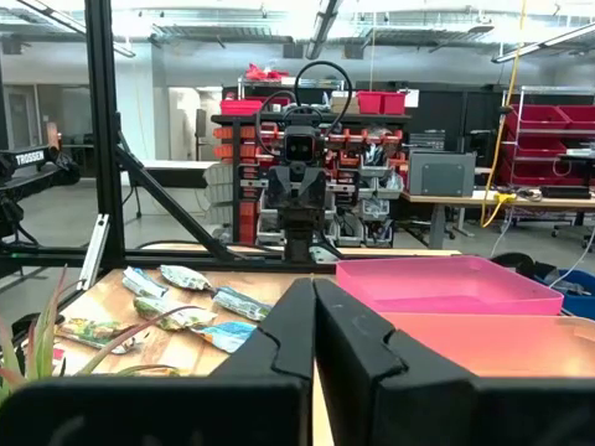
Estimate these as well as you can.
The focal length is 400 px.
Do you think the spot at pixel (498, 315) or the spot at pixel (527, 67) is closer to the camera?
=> The spot at pixel (498, 315)
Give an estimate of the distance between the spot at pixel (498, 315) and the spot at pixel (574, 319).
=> Approx. 0.3 ft
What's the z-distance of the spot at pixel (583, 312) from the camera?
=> Approx. 7.9 ft
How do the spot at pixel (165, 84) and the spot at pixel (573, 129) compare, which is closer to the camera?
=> The spot at pixel (573, 129)
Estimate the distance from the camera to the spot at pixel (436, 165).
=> Approx. 7.5 ft
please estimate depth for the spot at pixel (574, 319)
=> Approx. 1.5 ft
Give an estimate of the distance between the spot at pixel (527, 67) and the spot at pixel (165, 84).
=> Approx. 14.6 ft
